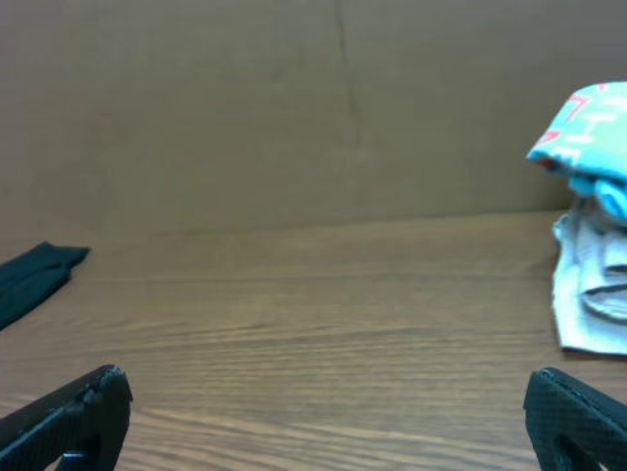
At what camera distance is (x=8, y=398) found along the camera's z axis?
42.6 centimetres

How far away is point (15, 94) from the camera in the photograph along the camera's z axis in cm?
69.7

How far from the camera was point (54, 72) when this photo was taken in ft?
2.16

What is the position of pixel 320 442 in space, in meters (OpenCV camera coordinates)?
(0.006, 0.151, 0.308)

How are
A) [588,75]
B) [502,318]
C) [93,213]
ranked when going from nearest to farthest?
[502,318] → [588,75] → [93,213]

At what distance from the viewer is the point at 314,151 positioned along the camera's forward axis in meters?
0.62

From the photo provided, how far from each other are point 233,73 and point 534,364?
50.5 centimetres

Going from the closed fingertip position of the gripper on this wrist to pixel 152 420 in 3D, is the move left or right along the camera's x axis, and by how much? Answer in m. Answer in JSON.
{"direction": "left", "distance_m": 0.139}

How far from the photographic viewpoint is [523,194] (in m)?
0.57

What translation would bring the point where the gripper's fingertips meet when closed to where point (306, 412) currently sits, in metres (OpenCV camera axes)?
(-0.008, 0.106, 0.241)

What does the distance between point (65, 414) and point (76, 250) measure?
777 millimetres

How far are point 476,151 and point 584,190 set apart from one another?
22.9 cm

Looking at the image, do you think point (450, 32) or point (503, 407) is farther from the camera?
point (450, 32)

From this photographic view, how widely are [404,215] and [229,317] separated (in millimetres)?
301

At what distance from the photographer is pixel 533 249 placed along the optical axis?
1.599 feet

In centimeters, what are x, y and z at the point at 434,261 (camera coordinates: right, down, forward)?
(14.6, 3.1, 50.6)

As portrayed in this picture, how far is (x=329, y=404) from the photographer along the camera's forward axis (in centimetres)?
33.8

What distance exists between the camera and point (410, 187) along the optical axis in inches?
23.93

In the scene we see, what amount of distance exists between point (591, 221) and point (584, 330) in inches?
4.05

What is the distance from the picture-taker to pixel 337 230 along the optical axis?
638 mm

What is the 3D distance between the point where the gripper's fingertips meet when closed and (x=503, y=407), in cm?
26.5

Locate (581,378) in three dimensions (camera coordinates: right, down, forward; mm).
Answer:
(203, 108, 312)

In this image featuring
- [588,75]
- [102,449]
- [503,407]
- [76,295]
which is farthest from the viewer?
[76,295]

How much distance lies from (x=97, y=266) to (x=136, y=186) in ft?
0.48

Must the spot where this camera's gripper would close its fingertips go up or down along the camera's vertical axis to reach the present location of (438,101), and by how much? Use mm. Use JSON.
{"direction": "up", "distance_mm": 207}

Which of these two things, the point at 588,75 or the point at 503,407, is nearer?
the point at 503,407

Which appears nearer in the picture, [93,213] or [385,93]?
[385,93]
